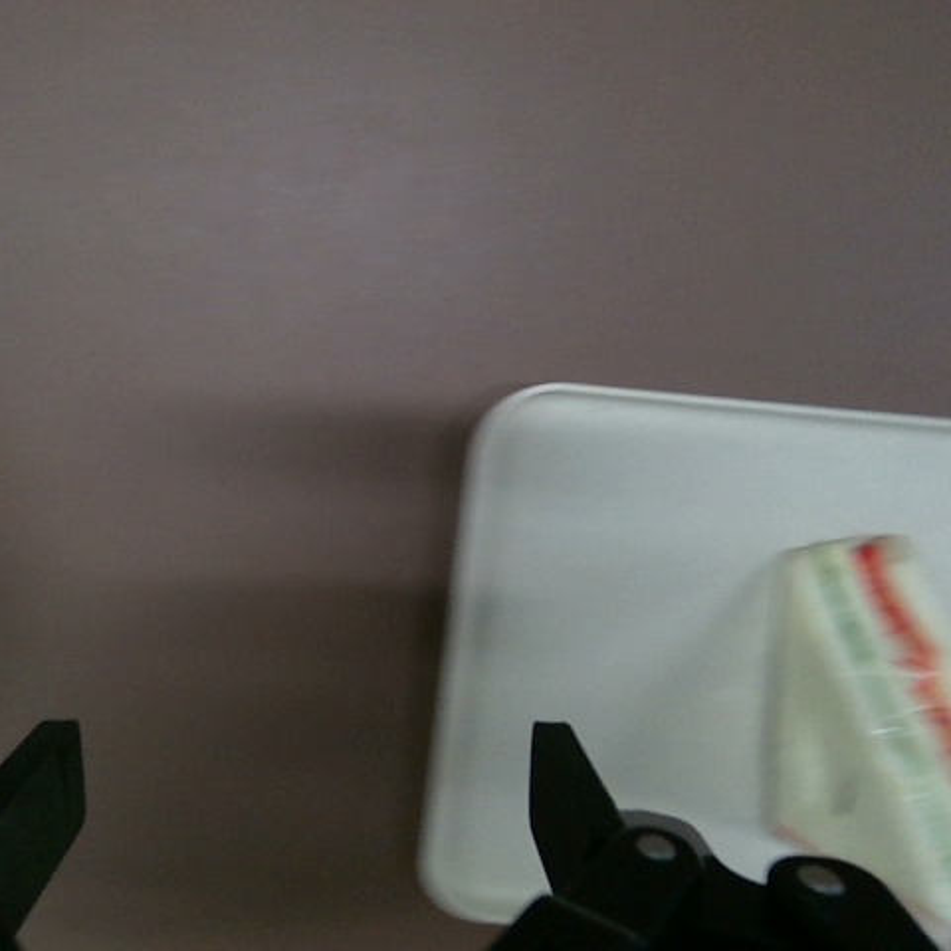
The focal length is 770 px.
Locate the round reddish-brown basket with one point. not visible
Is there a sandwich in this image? yes
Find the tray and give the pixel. [621, 595]
